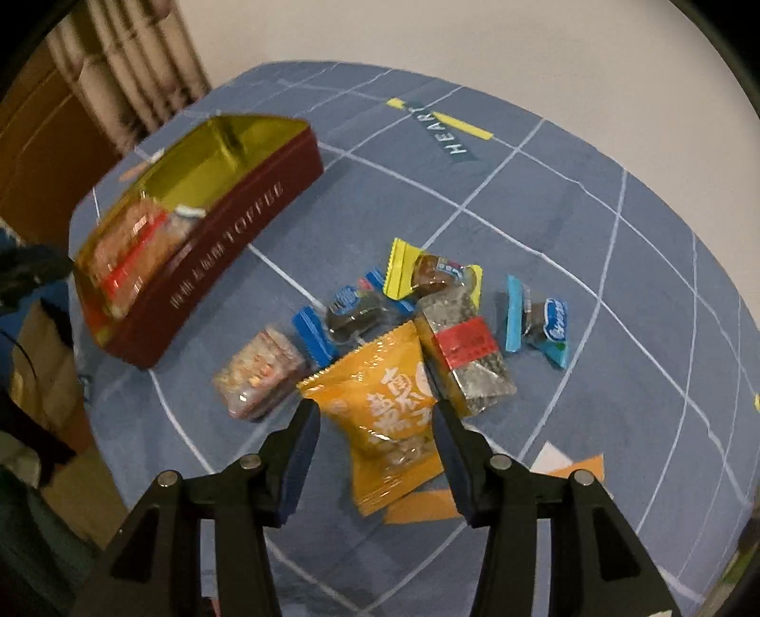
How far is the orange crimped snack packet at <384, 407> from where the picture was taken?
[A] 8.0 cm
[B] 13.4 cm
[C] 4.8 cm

B

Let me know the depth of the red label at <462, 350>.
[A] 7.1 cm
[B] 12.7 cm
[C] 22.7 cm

B

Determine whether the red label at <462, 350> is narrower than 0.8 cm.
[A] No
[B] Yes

A

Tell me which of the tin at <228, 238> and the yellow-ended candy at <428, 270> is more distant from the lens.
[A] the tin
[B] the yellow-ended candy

A

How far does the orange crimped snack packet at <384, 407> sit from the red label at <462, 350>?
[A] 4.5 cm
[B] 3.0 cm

A

